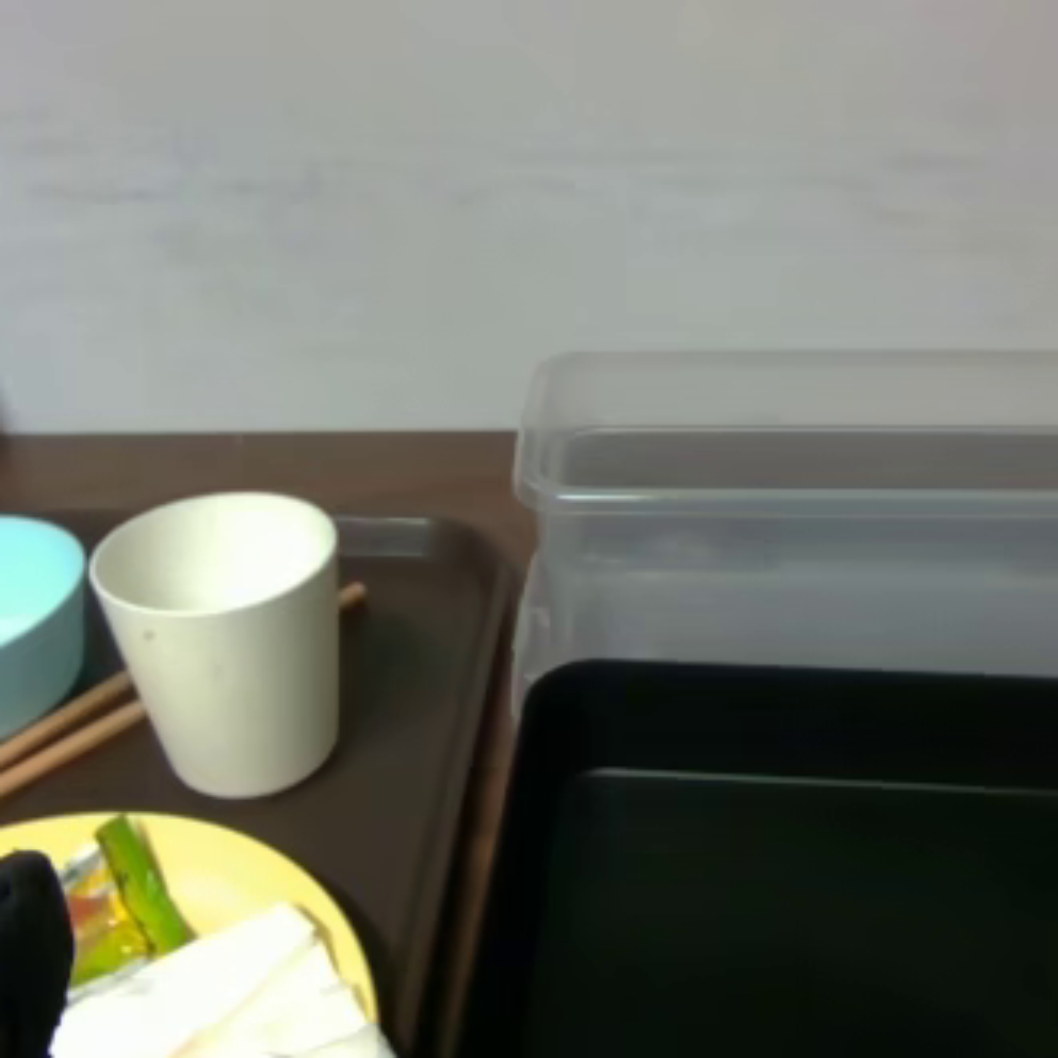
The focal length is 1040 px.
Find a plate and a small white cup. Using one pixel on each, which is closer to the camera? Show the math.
Plate: pixel (231, 877), depth ≈ 31.1 cm
Small white cup: pixel (215, 564), depth ≈ 35.7 cm
Compare the depths: 31.1 < 35.7
Closer: plate
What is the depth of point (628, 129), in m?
0.54
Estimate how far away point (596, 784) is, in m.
0.35
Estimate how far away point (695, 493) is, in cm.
32.3
